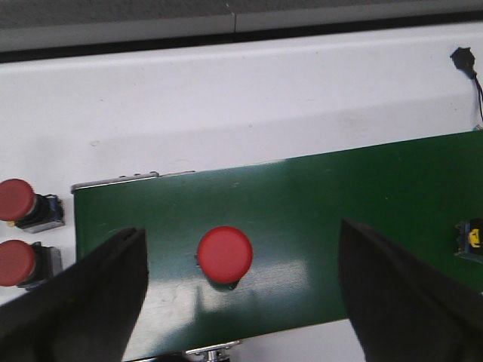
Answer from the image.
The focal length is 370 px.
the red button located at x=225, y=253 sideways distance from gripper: Left 1.0 cm
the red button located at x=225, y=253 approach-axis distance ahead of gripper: 12.9 cm
